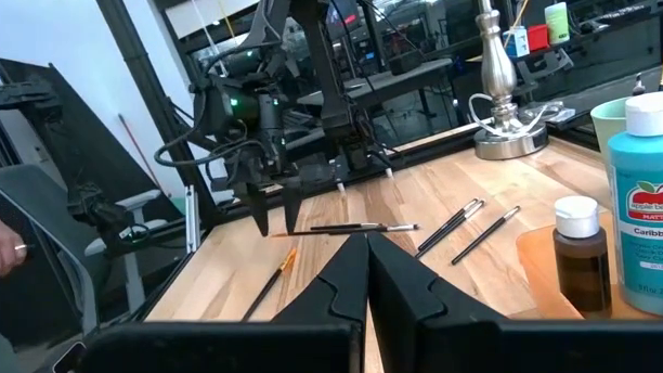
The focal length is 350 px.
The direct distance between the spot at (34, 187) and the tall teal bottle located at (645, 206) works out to 1.72m.
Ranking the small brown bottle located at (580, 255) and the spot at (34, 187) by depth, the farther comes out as the spot at (34, 187).
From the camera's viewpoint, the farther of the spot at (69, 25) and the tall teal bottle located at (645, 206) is the spot at (69, 25).
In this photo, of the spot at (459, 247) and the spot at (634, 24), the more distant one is the spot at (634, 24).
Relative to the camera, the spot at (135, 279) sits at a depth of 1.26m.
